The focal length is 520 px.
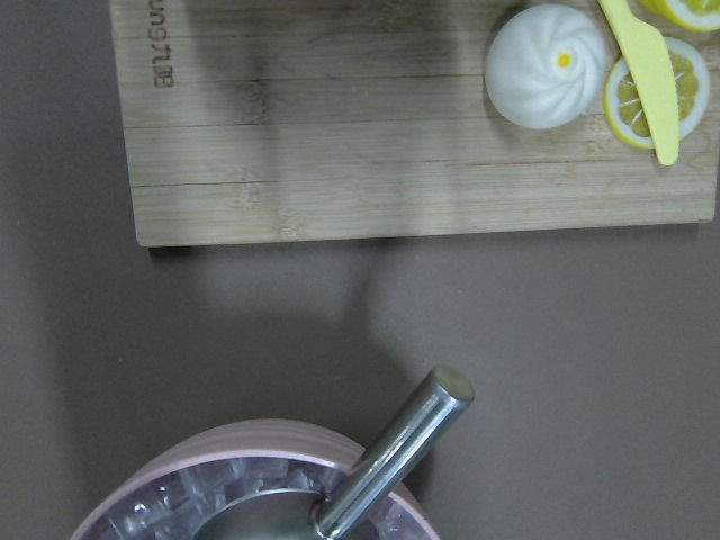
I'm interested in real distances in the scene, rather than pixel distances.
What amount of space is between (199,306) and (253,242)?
5.4cm

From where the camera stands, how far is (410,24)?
0.882 ft

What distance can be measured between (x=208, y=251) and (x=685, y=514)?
0.358m

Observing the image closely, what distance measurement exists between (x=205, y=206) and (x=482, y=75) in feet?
0.535

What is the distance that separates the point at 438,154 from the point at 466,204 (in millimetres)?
31

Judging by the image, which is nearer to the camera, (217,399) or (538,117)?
(538,117)

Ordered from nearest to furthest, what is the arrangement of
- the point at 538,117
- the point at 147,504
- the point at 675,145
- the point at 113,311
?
the point at 147,504 → the point at 538,117 → the point at 675,145 → the point at 113,311

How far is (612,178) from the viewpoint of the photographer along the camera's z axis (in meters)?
0.290

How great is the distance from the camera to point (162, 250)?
11.69 inches

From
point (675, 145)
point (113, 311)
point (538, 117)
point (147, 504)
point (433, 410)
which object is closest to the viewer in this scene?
point (433, 410)

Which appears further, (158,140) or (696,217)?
(696,217)

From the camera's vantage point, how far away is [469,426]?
329mm

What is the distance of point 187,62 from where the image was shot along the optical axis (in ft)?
0.872

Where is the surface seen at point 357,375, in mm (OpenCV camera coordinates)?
(-3, 65, 318)

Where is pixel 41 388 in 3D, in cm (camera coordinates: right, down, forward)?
(-19.1, 7.2, 30.9)

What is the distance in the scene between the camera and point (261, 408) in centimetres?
31.9

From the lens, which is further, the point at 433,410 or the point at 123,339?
the point at 123,339

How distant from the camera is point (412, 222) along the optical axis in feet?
0.946

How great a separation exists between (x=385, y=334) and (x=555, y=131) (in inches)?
5.89

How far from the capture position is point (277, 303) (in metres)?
0.307

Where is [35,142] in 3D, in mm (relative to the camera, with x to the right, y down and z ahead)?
(-177, -68, 281)

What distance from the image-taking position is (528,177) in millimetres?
287

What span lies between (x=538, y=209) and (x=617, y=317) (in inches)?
3.55
